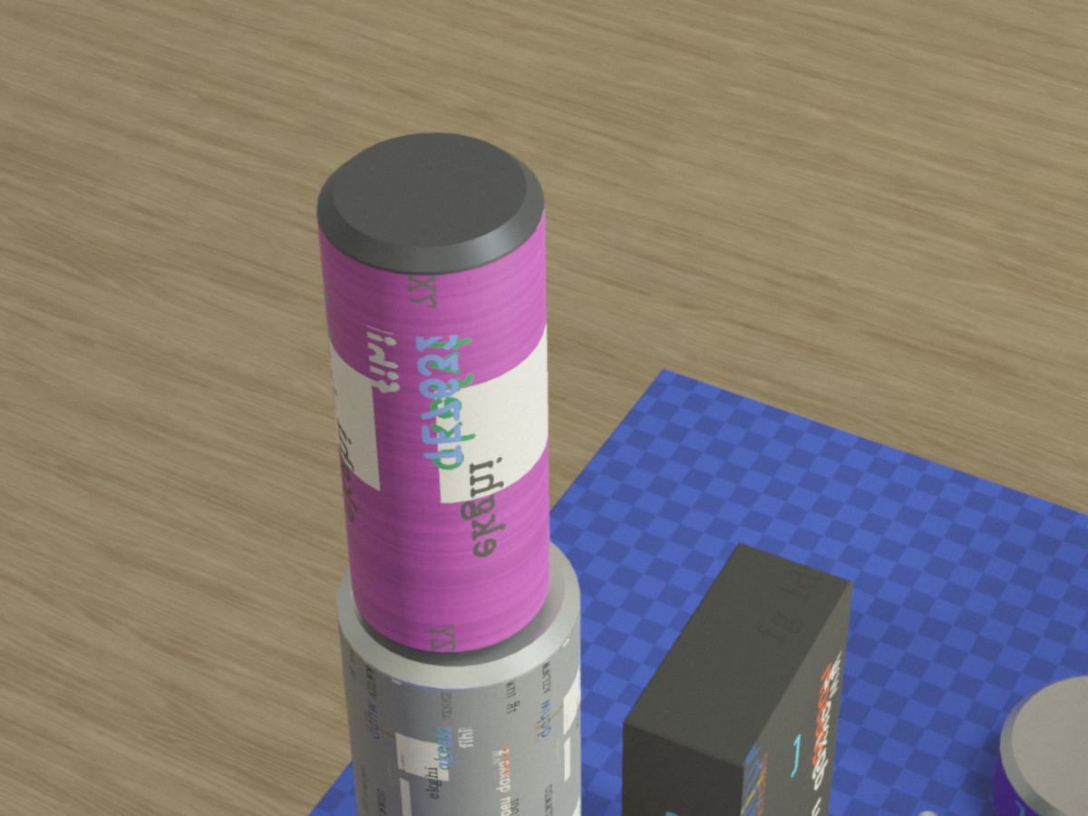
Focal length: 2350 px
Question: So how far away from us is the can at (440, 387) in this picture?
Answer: Somewhere near 0.55 m.

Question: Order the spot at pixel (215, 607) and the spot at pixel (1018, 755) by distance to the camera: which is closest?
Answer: Closer: the spot at pixel (1018, 755)

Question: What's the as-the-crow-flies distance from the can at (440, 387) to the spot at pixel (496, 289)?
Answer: They're about 0.03 m apart.

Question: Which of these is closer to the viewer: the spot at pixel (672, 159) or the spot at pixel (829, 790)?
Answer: The spot at pixel (829, 790), by the look of it.

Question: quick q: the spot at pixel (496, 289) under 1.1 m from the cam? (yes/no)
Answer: Yes

